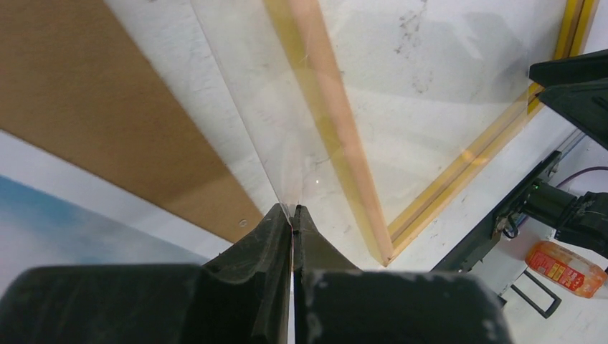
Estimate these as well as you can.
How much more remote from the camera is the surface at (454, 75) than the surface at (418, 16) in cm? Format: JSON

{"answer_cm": 5.4}

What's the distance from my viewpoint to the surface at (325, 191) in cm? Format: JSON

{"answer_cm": 22.5}

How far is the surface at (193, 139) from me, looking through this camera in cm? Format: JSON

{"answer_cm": 14.7}

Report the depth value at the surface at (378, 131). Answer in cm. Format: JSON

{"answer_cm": 23.0}

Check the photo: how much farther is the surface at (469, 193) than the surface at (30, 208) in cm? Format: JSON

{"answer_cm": 27.6}

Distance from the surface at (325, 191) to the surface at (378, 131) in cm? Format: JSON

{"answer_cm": 6.0}

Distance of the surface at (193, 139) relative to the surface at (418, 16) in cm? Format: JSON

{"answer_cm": 16.3}

